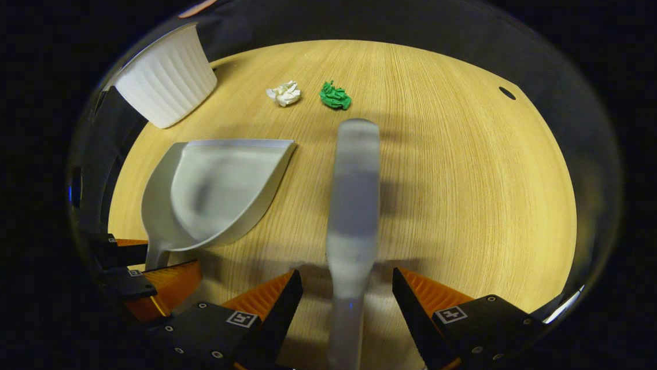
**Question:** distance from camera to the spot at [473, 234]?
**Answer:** approximately 140 mm

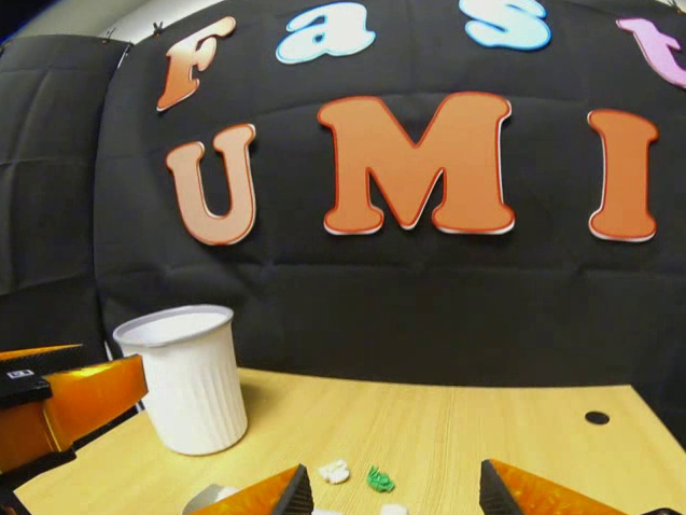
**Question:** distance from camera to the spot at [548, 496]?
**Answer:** approximately 77 mm

